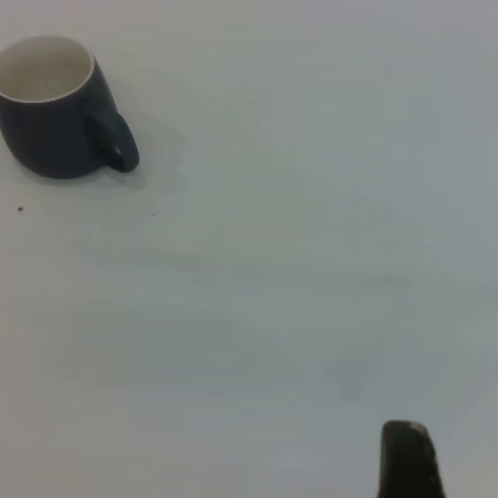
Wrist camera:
The grey cup: how wide? approximately 9.3 cm
